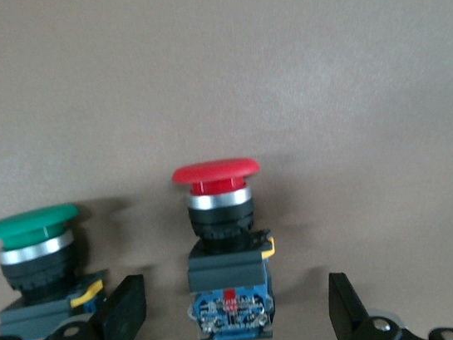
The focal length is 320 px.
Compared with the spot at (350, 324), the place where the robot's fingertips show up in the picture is higher.
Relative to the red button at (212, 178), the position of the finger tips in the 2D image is lower.
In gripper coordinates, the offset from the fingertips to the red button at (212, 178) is 1 centimetre to the left, 6 centimetres up and 2 centimetres back.
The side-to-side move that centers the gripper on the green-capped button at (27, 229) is 9 centimetres to the left.
